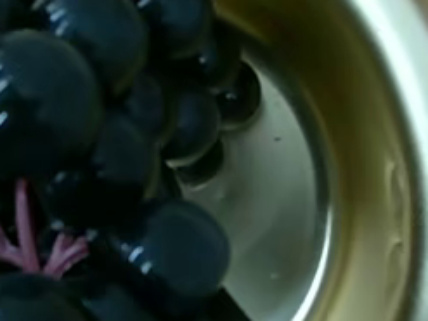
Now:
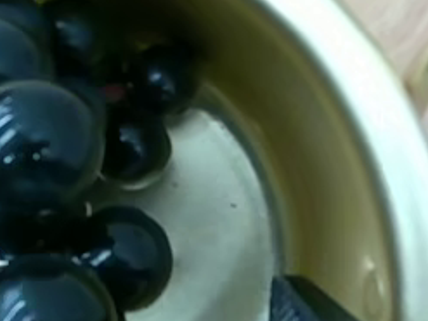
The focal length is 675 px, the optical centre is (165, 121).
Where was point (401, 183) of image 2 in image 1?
[404, 71]
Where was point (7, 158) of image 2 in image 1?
moved
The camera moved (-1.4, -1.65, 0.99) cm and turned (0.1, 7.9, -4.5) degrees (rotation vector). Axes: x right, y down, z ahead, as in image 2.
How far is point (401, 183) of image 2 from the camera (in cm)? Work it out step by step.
Match in image 1: (404, 71)
Lens distortion: small
With the camera's turn undone = (404, 71) rotated by (-0.1, -7.9, 4.5) degrees = (307, 89)
Disparity in x = 307 - 401 = -94 px
Pixels from centre = 307 - 165 = 142 px
Depth = (focal length * move right - pixels from centre * move ahead) / disparity = (675 * (-1.4) - 142 * 0.99) / (-94) = (-945 - 140.58) / (-94) = -1085.58 / (-94) = 11.5 cm
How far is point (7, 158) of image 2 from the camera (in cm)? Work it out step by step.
Match in image 1: it moved, so can't triangulate
Depth ≈ 9.7 cm
